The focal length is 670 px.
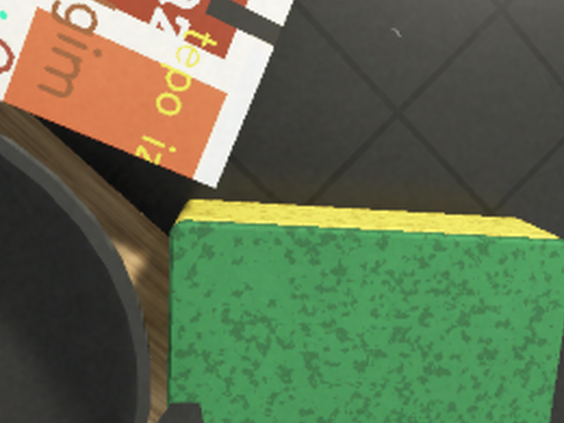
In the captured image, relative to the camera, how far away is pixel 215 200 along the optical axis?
0.691 ft

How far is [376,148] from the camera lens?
8.27 inches

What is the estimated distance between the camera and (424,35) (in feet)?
0.673

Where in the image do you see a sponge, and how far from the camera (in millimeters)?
(363, 339), 178 millimeters

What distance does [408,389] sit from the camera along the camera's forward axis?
0.181 metres

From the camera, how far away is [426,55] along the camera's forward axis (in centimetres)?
20.6
